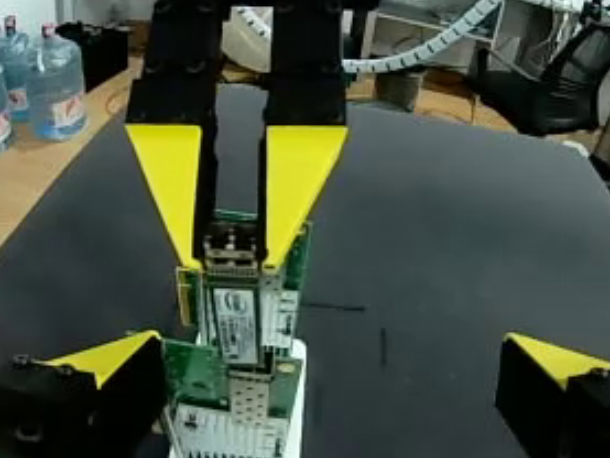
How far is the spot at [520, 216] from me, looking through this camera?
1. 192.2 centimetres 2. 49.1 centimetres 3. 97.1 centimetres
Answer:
2. 49.1 centimetres
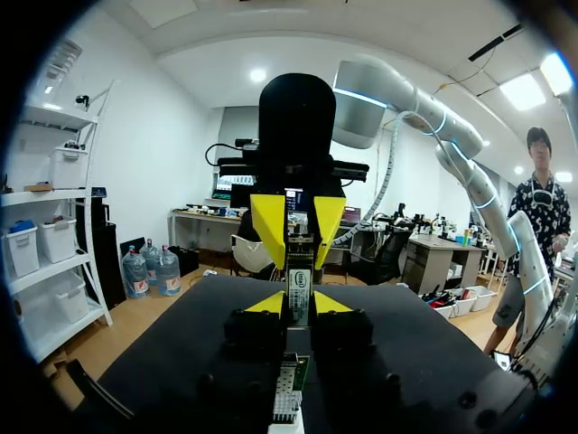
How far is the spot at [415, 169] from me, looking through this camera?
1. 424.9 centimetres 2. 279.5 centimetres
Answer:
2. 279.5 centimetres
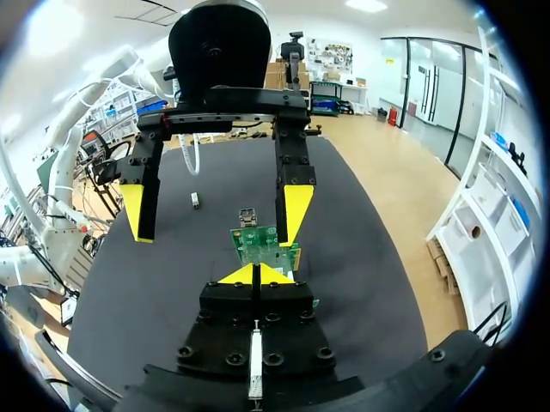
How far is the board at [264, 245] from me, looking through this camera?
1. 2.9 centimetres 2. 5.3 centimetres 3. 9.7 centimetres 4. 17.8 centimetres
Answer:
4. 17.8 centimetres
